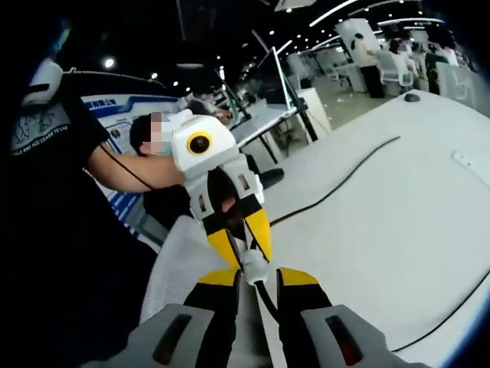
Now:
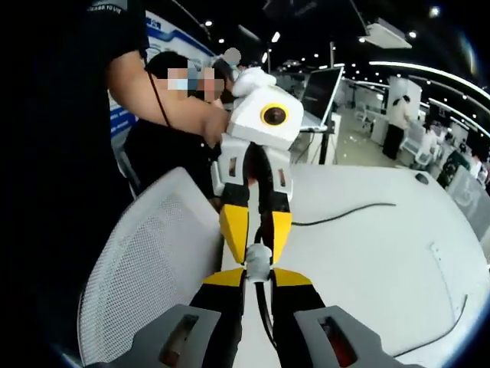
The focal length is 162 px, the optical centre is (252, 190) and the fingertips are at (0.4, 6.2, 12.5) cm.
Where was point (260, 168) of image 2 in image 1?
[225, 186]
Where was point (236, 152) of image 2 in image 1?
[200, 189]
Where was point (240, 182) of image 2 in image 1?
[211, 211]
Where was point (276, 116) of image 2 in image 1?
[200, 143]
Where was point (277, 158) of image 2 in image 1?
[234, 167]
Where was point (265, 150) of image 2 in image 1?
[222, 169]
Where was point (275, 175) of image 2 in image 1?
[237, 184]
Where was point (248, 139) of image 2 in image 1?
[202, 172]
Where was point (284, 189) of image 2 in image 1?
[249, 191]
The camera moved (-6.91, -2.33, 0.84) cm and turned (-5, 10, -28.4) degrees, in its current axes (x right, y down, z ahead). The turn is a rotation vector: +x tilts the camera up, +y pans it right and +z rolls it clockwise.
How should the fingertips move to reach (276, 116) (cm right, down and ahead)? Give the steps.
Match in image 1: (200, 143)
Lens distortion: small
Corrected for the turn = (200, 143) rotated by (5, -10, 28.4) degrees = (201, 96)
Disparity in x = 201 - 276 = -75 px
Pixels from centre = 201 - 252 = -51 px
Depth = (focal length * move right - pixels from centre * move ahead) / disparity = (162 * (-6.91) - (-51) * 0.84) / (-75) = (-1119.42 - (-42.84)) / (-75) = -1076.58 / (-75) = 14.4 cm
Right of the camera ≈ 2.4 cm
Down from the camera ≈ -7.2 cm
From the fingertips = (right, down, depth) - fingertips = (2.4, -7.2, 14.4) - (0.4, 6.2, 12.5) = (2.0, -13.4, 1.9) cm
Between the fingers? no
